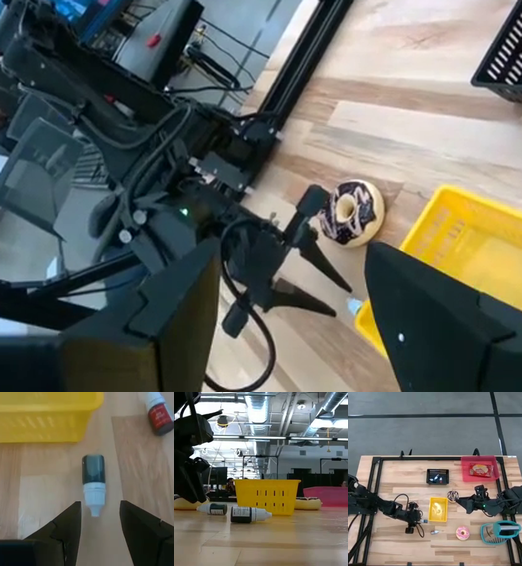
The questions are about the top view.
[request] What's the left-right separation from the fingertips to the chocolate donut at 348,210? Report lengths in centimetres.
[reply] 9.8 to the right
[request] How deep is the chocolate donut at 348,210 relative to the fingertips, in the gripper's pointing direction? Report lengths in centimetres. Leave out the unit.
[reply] 34.0
